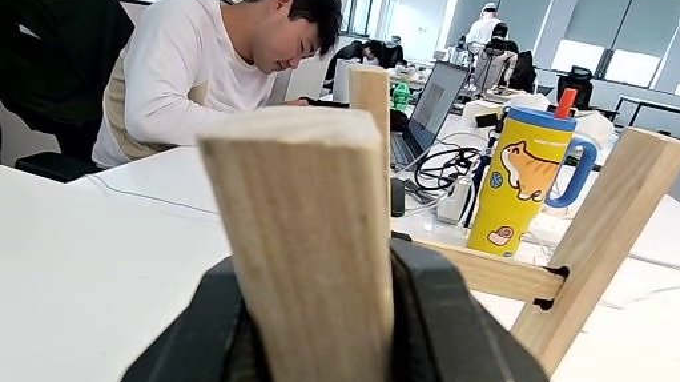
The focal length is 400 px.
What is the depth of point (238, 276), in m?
0.07
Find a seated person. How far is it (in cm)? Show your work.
Pixel: (200, 64)
Edge pixels: (109, 91), (341, 22)
Apparent size = √((341 - 109)² + (91 - 22)²) = 242 px
Actual size ≈ 54.4 cm
Distance = focal length · actual size / apparent size = 400 · 54.4 / 242 = 89.9 cm
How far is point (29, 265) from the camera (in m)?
0.38
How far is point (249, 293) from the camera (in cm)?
6.6
